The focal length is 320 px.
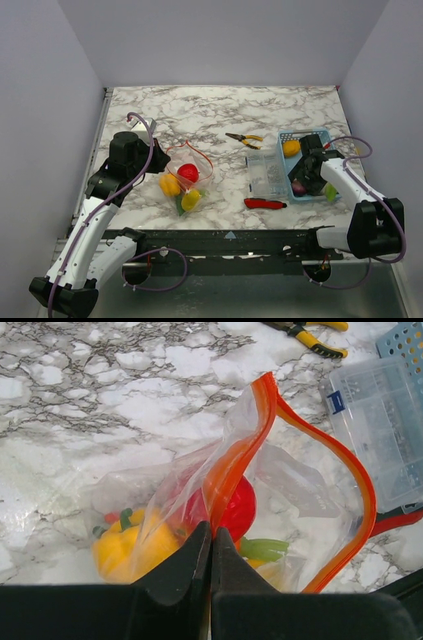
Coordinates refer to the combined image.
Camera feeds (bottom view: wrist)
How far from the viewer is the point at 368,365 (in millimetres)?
439

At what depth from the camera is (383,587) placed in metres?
0.444

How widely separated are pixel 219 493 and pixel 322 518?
0.333 m

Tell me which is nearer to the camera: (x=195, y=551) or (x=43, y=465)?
(x=195, y=551)

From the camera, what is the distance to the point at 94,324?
37.5cm

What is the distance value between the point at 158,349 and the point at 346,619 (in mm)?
408

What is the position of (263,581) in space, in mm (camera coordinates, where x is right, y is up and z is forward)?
(13, -26, 82)

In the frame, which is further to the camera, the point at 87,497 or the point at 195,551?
the point at 87,497

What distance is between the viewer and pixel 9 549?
0.316 metres

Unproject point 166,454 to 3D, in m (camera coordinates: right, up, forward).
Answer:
(-0.052, 0.031, 0.377)

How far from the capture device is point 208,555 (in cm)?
10.7

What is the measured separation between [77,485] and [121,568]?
0.407 ft

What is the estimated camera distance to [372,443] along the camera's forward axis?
424 millimetres

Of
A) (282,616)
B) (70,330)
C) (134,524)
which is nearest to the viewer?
(282,616)

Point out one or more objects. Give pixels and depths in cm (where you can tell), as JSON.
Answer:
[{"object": "red tomato", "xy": [235, 508], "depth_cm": 26.3}, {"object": "bag", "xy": [288, 477]}, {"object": "yellow pepper", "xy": [125, 549], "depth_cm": 26.7}]

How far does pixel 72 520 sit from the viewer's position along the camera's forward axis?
0.337m

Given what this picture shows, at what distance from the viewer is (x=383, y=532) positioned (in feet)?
1.500

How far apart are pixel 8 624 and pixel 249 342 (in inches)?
17.88
